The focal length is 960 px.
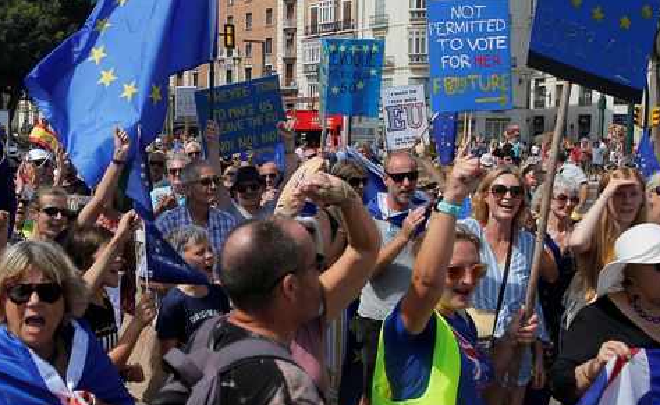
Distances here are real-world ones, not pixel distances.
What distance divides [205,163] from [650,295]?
3.42m

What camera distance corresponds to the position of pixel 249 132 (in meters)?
9.09

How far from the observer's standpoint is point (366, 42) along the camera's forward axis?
35.7 feet

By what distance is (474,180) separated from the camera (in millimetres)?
3370

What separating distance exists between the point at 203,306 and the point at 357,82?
259 inches

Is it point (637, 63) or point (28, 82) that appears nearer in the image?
point (637, 63)

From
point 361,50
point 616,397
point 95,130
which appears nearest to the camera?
point 616,397

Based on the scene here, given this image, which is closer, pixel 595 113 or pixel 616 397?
pixel 616 397

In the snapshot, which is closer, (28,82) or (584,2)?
(584,2)

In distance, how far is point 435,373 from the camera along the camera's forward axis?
10.4ft

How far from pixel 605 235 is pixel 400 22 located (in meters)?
68.1

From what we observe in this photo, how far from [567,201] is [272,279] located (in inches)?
164

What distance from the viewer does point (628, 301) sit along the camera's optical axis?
3.78 m

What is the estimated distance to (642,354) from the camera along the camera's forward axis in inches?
142

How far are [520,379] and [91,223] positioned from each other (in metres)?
2.31

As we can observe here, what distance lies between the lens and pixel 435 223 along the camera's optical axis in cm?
328

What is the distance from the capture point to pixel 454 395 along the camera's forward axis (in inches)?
124

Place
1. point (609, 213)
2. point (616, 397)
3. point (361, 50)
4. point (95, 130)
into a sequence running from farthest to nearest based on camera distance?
point (361, 50) > point (95, 130) > point (609, 213) > point (616, 397)

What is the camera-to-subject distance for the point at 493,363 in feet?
12.9

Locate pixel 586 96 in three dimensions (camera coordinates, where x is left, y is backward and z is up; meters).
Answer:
(-19.26, -71.37, 7.93)

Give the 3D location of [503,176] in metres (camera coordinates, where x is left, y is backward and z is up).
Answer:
(-0.92, -5.04, 0.14)

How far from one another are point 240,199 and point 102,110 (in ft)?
4.97

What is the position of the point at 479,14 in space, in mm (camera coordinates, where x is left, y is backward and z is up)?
(-1385, -8821, 1740)
